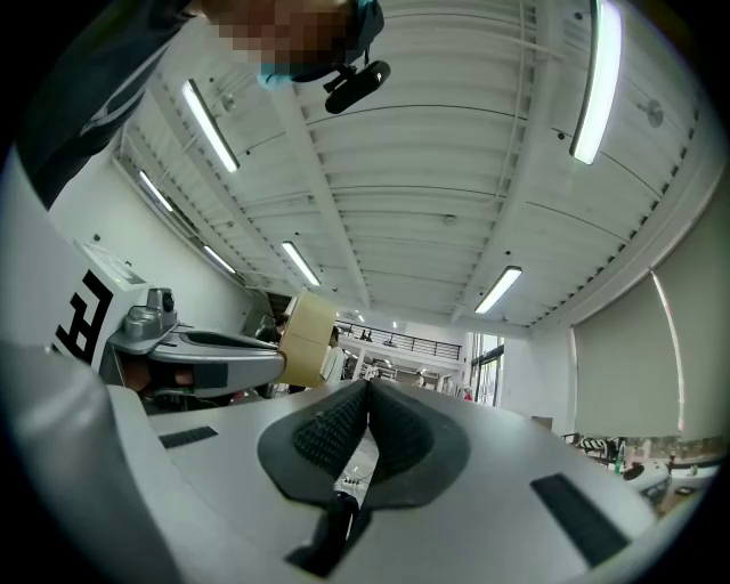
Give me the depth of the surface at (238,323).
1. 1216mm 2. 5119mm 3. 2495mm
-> 2.
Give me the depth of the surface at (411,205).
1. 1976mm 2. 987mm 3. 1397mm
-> 1.
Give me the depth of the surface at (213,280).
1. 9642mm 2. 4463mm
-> 2.
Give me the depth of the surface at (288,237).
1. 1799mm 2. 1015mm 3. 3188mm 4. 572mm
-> 3.
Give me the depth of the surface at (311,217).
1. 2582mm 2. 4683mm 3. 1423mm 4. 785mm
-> 1.
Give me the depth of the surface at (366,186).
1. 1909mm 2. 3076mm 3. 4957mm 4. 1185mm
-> 1.
